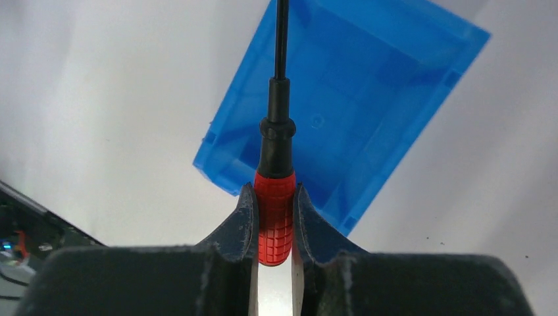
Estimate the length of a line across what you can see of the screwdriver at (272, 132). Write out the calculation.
True span: about 1.4 cm
Edges: (261, 132), (294, 132)
Span in the image = 294 - 261 = 33 px
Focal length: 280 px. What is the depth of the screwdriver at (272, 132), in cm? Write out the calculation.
Depth = focal length * true span / span in the image = 280 * 1.4 / 33 = 11.9 cm
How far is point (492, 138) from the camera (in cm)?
30.5
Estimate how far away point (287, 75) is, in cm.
33.0
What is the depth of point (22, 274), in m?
0.483
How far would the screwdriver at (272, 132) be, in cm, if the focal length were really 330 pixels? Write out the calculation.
Depth = focal length * true span / span in the image = 330 * 1.4 / 33 = 14.0 cm
